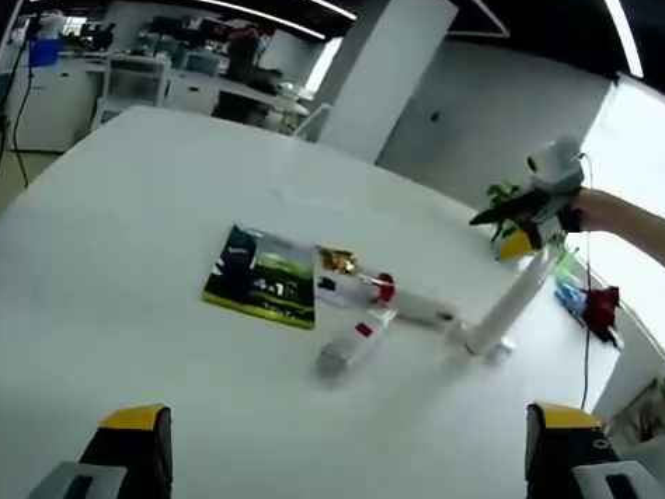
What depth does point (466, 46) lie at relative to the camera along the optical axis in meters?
2.837

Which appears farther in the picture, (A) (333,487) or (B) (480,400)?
(B) (480,400)

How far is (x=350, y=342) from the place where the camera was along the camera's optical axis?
0.835ft

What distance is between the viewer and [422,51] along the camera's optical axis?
2459 millimetres

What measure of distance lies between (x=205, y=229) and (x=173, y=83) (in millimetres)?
2092

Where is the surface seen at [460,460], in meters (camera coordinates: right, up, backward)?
(0.119, -0.197, -0.207)

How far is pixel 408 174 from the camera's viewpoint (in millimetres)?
3473

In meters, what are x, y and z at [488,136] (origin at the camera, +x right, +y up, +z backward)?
(1.566, 1.190, -2.579)

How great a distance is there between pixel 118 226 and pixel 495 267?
90.5 centimetres

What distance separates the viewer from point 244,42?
3257 millimetres

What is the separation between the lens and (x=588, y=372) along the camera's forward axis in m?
0.488

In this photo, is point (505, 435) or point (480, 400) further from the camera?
point (480, 400)

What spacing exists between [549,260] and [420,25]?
309.2cm

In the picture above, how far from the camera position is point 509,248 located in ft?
1.101

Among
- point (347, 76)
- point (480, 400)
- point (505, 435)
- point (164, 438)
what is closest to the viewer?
point (164, 438)

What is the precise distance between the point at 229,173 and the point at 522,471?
65.6 cm

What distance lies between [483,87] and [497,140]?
29.08 inches

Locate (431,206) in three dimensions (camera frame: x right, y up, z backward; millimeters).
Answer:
(361, 162, -1044)

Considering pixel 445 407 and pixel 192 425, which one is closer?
pixel 192 425

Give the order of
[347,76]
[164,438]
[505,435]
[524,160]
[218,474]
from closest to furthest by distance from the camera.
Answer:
[164,438], [218,474], [505,435], [524,160], [347,76]

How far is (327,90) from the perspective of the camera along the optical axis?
9.074 ft

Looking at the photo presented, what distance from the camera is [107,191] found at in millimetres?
332

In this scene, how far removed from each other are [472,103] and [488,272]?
9.492ft
